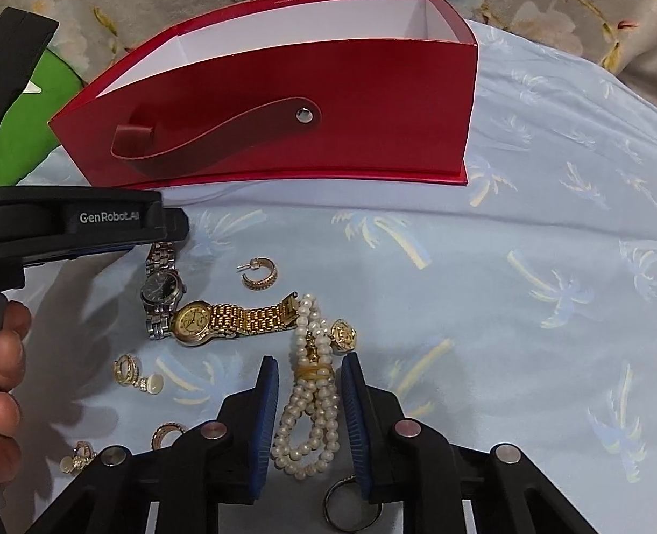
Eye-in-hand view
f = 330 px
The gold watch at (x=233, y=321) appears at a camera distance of 13.8cm.
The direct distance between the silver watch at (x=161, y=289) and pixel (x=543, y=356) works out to 18.7cm.
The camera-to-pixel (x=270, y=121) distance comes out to 17.9cm.
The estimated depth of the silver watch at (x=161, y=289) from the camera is 15.9cm.
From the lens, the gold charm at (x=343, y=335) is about 13.2cm away.
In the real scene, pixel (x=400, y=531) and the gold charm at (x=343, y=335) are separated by 8.0cm, point to point.
